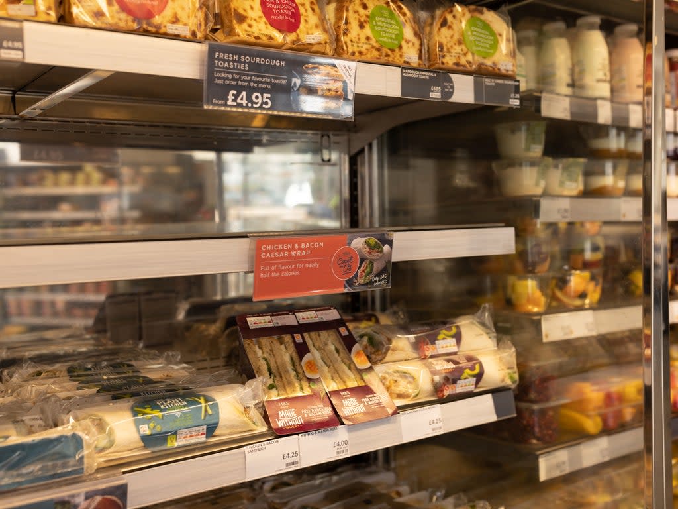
Edge to edge, how wide is the chopped fruit container at (576, 288)?

0.08 m.

How long would the clear plastic sandwich packaging at (166, 418) be if I held it up to a ruler?

0.24 m.

Work out which of the chopped fruit container at (576, 288) and the clear plastic sandwich packaging at (166, 418) is closer to the camera.

The clear plastic sandwich packaging.

